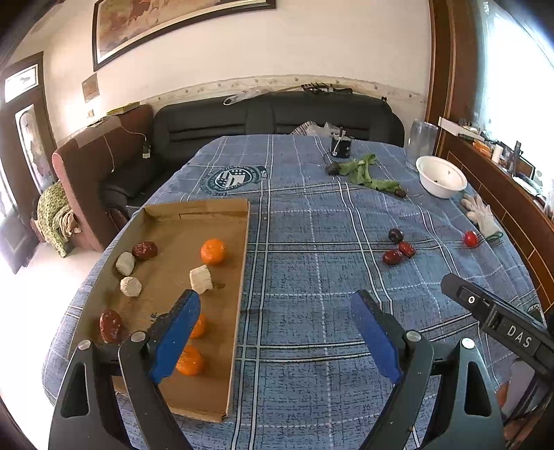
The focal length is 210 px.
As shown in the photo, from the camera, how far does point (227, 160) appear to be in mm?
546

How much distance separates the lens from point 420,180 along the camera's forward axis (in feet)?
1.468

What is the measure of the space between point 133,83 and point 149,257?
2.028 meters

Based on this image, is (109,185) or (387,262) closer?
(387,262)

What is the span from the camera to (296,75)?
1.208m

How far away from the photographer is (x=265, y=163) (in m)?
0.518

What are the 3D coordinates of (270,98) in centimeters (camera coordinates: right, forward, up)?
(-3.4, 119.1, 88.1)

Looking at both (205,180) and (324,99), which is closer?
(205,180)

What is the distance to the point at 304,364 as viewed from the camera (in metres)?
0.181

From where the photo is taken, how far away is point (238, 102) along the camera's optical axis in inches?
47.40

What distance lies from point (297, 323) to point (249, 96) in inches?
55.43

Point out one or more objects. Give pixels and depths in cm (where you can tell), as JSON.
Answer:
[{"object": "clear jar", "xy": [422, 142]}, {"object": "cardboard tray", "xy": [193, 221], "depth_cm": 34.5}, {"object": "small black cup", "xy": [341, 145], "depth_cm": 52.3}]

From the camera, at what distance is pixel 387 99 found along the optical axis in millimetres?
1184

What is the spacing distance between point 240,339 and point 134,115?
180.2cm

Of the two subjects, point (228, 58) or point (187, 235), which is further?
point (228, 58)

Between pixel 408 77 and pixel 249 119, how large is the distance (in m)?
1.252

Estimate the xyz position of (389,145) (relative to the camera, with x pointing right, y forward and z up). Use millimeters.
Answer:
(390, 616, 302)

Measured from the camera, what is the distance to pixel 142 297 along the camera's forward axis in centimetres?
23.2
